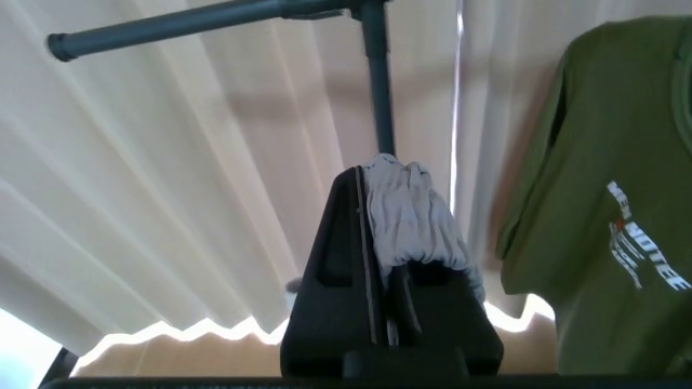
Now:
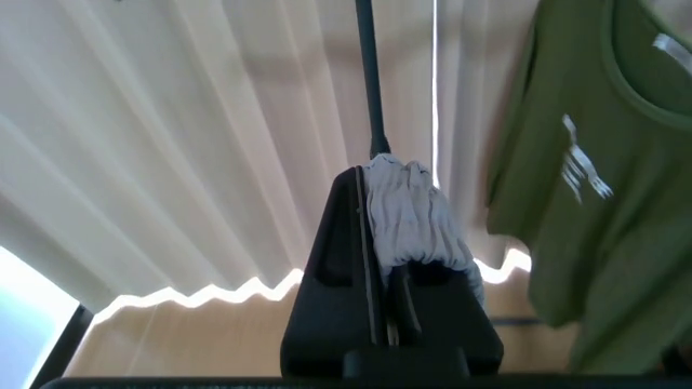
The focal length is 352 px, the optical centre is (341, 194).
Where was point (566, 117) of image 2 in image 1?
[619, 177]
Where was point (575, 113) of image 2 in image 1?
[634, 176]
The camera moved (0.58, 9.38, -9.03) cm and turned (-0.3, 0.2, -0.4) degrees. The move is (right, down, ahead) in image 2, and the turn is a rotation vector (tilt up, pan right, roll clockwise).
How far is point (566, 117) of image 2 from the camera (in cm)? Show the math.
Match in image 1: (619, 177)
Lens distortion: small
Without the rotation = (619, 177) rotated by (0.3, -0.2, 0.4) degrees = (617, 177)
Shift in y = 177 − 117 = 60 px
Pixels from centre = 177 − 194 = -17 px
Depth = (focal length × move down − pixels from centre × move ahead) ÷ shift = (352 × 9.38 − (-17) × (-9.03)) ÷ 60 = (3301.76 − 153.51) ÷ 60 = 3148.25 ÷ 60 = 52.5 cm
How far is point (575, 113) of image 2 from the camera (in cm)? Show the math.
Match in image 1: (634, 176)
Lens distortion: small
Without the rotation = (634, 176) rotated by (0.3, -0.2, 0.4) degrees = (632, 176)
Shift in y = 176 − 113 = 63 px
Pixels from centre = 176 − 194 = -18 px
Depth = (focal length × move down − pixels from centre × move ahead) ÷ shift = (352 × 9.38 − (-18) × (-9.03)) ÷ 63 = (3301.76 − 162.54) ÷ 63 = 3139.22 ÷ 63 = 49.8 cm
